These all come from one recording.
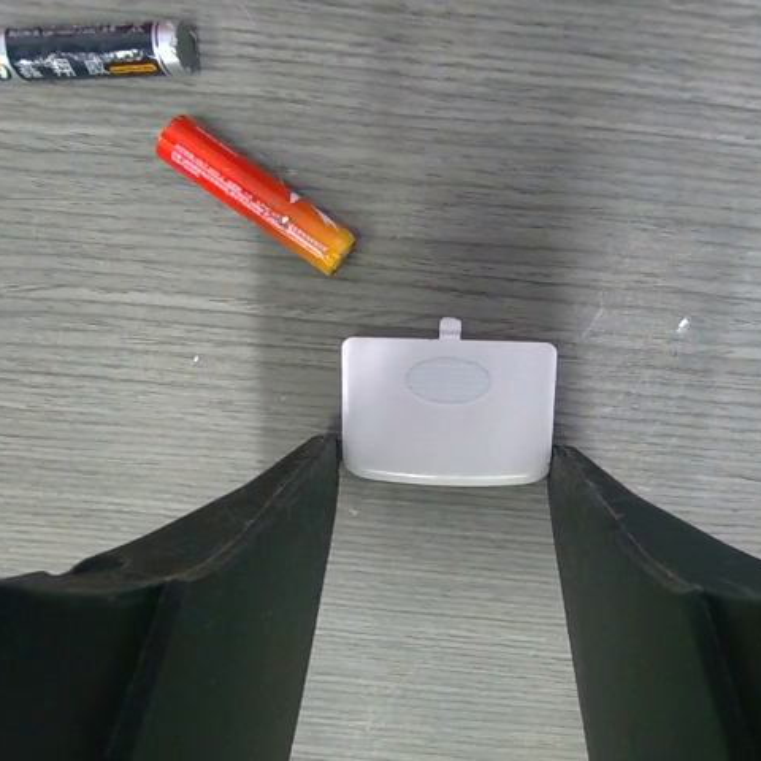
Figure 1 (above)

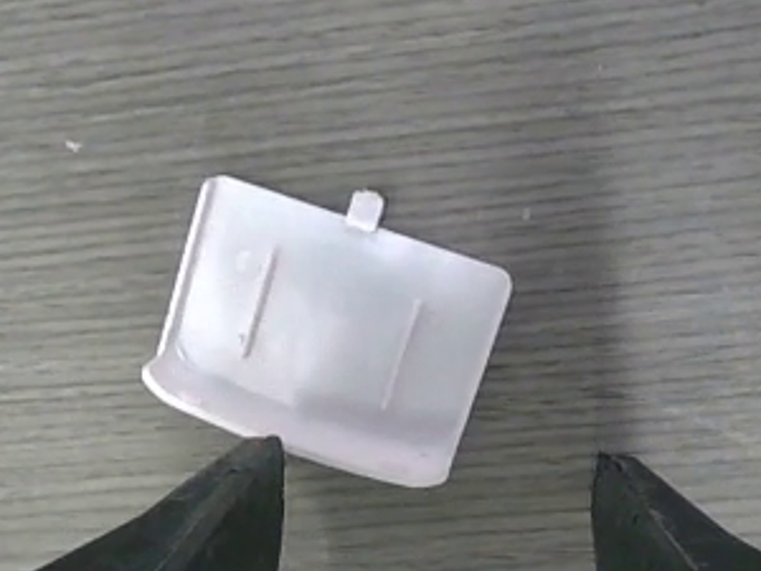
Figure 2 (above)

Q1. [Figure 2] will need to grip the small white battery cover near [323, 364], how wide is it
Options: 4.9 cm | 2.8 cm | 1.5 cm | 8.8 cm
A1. 4.9 cm

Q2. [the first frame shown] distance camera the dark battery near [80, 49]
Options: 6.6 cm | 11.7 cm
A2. 11.7 cm

